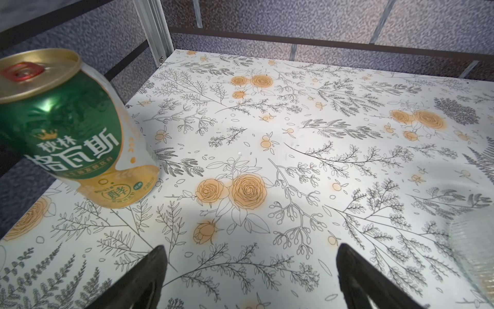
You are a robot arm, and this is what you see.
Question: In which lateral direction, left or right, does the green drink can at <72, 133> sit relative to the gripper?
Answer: Left

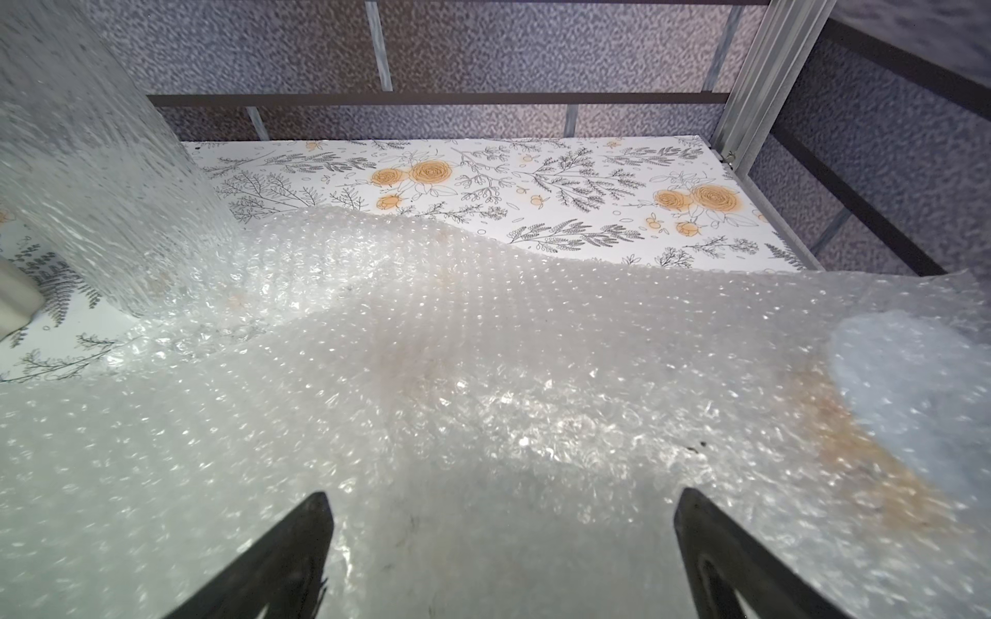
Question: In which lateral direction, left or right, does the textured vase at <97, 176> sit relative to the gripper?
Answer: Left

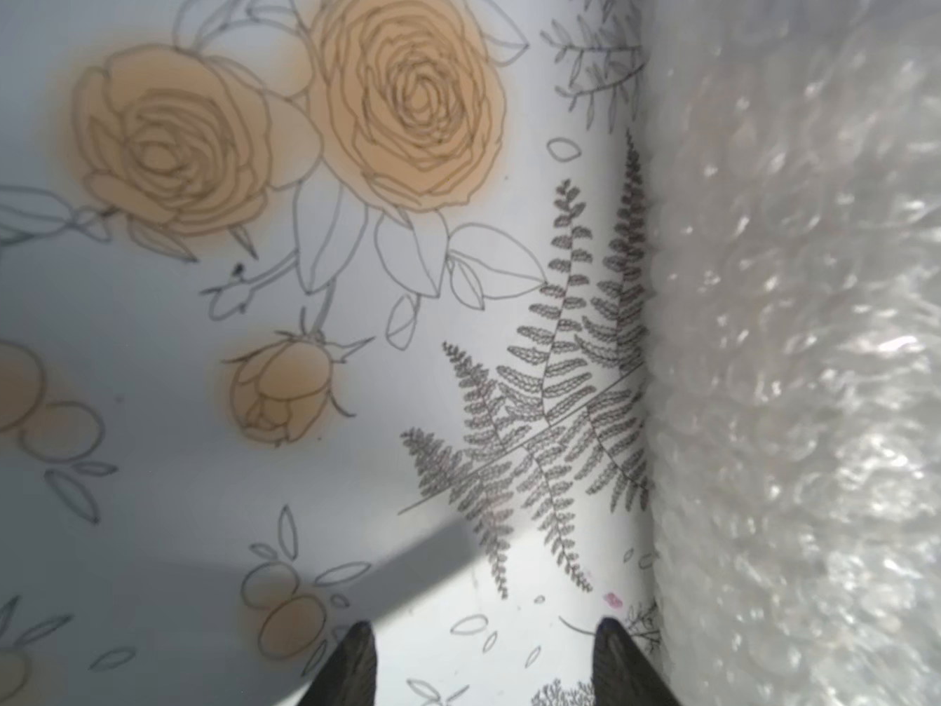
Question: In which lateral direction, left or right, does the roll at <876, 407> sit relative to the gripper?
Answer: Right

